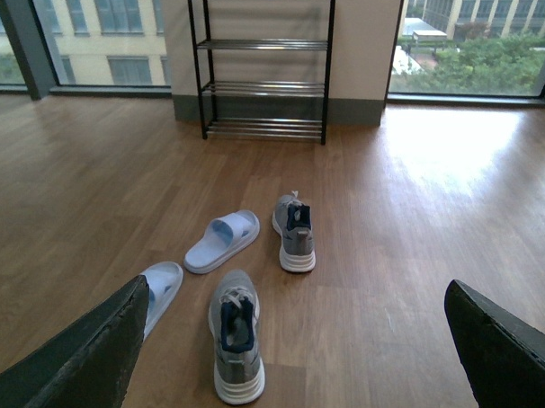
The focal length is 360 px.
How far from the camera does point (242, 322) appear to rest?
0.551 meters

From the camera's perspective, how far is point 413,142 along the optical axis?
153.6cm

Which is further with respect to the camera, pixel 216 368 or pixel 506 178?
pixel 506 178

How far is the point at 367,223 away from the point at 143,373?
2.230ft

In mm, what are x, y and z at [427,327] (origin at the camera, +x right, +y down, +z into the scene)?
(307, 245, 705)

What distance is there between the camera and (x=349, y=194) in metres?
1.156

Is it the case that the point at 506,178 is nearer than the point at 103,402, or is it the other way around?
the point at 103,402

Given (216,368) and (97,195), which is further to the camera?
(97,195)

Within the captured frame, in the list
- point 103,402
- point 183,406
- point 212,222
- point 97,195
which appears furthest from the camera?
point 97,195

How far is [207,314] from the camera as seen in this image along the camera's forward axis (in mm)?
728

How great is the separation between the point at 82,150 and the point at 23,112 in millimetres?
762

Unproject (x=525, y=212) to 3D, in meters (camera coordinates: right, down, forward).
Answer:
(0.759, 0.026, 1.072)

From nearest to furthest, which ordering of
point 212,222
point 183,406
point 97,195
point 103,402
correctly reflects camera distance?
point 103,402 < point 183,406 < point 212,222 < point 97,195

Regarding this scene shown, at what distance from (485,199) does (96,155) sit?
1.417 m

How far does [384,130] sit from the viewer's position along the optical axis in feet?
5.455

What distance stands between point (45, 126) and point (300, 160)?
127.1 cm

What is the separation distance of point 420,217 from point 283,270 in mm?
464

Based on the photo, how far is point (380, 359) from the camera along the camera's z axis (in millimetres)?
645

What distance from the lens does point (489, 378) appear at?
0.082 metres

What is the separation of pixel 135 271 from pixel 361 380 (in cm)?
54.9

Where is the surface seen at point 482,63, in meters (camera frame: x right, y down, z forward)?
(1.039, -0.697, 1.777)

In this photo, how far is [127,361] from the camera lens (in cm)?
8.7

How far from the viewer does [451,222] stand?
1026 millimetres
